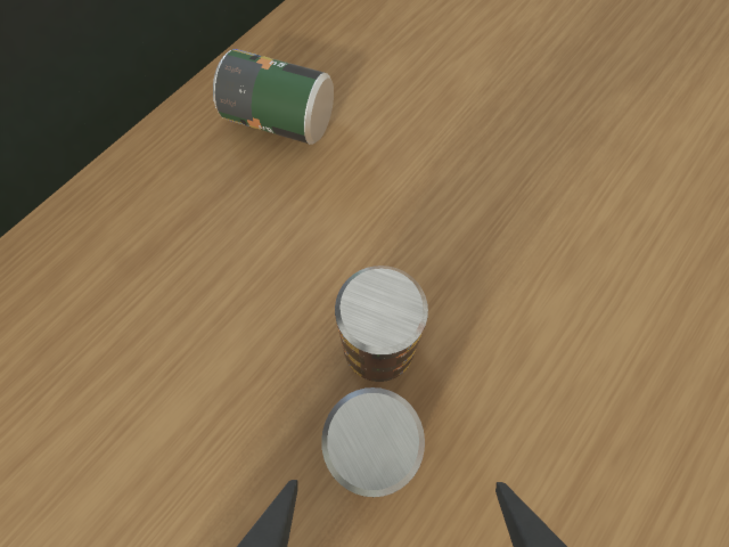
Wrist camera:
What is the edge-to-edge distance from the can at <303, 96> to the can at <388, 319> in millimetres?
192
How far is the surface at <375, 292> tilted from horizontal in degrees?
0
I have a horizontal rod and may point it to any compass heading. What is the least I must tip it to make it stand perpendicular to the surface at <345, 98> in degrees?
90
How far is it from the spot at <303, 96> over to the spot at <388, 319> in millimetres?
262
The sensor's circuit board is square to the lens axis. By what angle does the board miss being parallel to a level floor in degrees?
22
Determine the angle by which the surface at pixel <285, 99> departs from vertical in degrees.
53
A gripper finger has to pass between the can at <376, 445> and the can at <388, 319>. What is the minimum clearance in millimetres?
22
